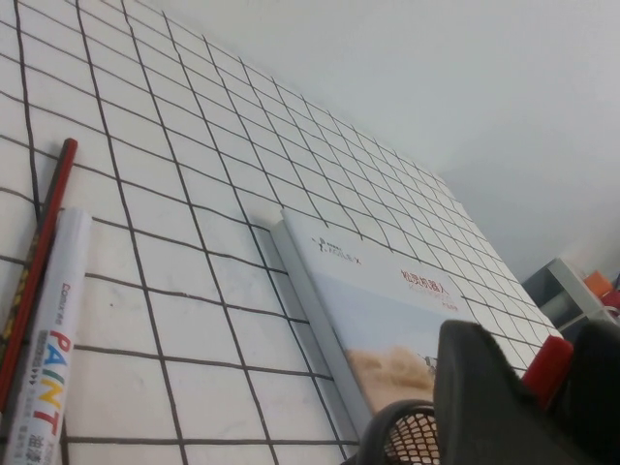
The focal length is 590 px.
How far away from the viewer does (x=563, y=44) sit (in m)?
0.808

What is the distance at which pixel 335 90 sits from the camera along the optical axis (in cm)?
71.5

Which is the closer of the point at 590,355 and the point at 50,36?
the point at 590,355

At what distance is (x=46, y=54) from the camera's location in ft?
1.191

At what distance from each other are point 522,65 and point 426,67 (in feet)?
0.517

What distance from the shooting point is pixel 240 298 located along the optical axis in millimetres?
322

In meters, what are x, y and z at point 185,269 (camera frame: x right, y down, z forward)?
(-0.062, 0.015, 0.306)

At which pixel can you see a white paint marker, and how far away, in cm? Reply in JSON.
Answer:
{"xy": [47, 339], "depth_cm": 20.4}

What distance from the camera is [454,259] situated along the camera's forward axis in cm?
65.2

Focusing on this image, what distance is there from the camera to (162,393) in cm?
23.9

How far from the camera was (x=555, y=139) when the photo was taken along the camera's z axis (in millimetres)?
955

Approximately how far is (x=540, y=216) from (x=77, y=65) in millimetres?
941

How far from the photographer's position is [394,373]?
0.342 m

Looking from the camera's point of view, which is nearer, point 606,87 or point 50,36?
point 50,36

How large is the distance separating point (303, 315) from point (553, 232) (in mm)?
965

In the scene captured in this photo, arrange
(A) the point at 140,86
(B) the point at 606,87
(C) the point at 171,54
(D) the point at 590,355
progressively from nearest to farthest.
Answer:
1. (D) the point at 590,355
2. (A) the point at 140,86
3. (C) the point at 171,54
4. (B) the point at 606,87

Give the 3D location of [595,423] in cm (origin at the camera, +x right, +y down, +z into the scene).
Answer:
(5.4, 3.4, 11.0)

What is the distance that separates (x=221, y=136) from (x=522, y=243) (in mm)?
865
